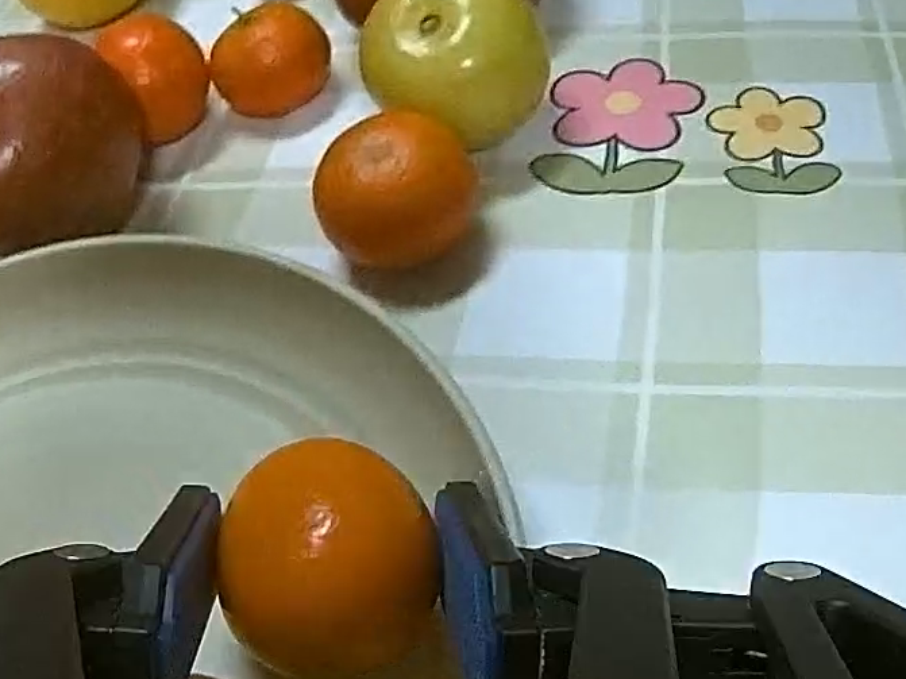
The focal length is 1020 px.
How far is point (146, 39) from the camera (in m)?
0.28
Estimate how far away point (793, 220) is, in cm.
21.6
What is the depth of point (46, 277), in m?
0.23
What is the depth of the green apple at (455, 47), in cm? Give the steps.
Real size ≈ 4.7 cm
Edge pixels: (374, 8), (545, 92)
Size in the image = √((545 - 374)² + (92 - 8)²) = 191 px
Depth = focal length · real size / size in the image = 1020 · 4.7 / 191 = 25.1 cm
